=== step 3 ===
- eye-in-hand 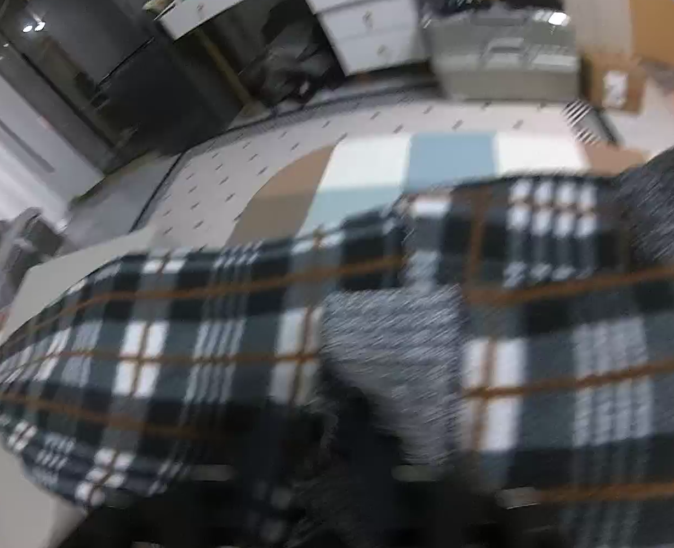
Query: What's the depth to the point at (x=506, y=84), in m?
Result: 0.78
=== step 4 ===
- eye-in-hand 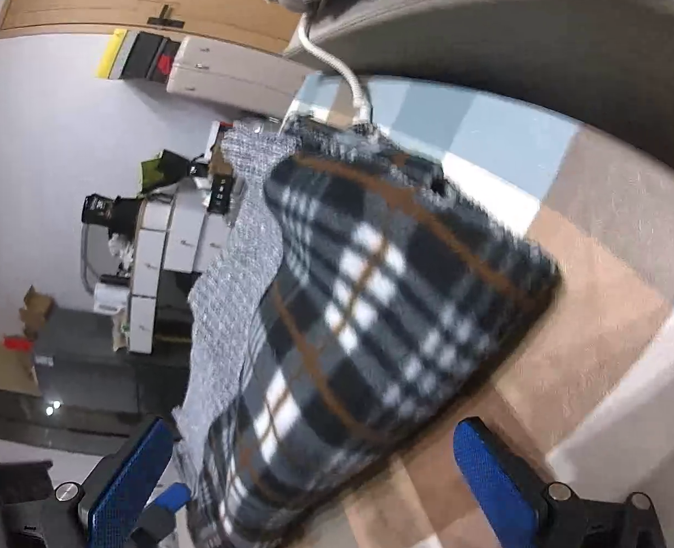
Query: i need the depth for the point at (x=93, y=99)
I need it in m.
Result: 1.34
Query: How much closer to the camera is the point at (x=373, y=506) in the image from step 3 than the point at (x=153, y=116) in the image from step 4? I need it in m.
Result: 1.48
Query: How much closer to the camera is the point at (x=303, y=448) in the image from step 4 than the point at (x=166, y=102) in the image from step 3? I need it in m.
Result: 1.26
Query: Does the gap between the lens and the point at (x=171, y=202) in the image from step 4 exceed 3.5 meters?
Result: No.
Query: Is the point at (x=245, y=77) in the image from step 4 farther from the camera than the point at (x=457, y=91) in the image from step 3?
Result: Yes.
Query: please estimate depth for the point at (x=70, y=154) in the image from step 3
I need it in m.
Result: 2.01
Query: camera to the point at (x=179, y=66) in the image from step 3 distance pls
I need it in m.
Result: 1.21
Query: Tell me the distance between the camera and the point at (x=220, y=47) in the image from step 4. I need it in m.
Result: 1.14
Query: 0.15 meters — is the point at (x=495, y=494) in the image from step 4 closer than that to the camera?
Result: Yes.
